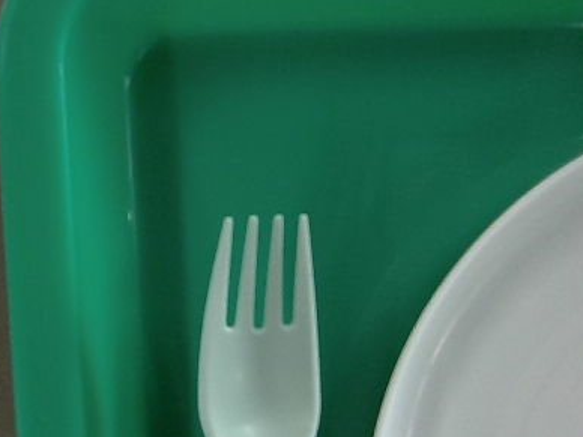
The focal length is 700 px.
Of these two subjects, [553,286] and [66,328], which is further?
[553,286]

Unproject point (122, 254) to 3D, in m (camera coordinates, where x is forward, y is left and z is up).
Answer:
(0.161, 0.040, -0.008)

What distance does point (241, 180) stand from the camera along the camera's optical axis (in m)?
0.172

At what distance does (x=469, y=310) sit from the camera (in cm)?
17.4

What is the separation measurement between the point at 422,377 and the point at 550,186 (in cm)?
5.4

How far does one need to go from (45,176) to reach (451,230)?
0.325ft

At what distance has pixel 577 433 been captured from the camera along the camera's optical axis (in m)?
0.180

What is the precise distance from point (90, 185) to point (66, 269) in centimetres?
2.1

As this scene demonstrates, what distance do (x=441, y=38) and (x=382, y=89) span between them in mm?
19

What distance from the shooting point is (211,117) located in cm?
17.1

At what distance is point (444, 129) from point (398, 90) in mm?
15

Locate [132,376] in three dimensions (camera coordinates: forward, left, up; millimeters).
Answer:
(162, 38, -38)

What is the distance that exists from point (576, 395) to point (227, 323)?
0.090 metres

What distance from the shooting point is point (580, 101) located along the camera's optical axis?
0.183 metres

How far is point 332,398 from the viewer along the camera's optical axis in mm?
176

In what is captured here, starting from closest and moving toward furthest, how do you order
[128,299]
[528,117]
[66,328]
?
[66,328], [128,299], [528,117]

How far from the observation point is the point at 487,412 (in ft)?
0.581

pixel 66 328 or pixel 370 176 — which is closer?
pixel 66 328

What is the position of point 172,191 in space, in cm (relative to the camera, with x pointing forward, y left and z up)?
(17.0, 2.9, 0.7)

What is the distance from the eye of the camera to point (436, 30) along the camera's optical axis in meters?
0.178

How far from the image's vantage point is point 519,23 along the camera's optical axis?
18.1 cm

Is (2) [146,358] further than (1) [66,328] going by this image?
Yes

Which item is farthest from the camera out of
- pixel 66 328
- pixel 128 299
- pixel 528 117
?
pixel 528 117
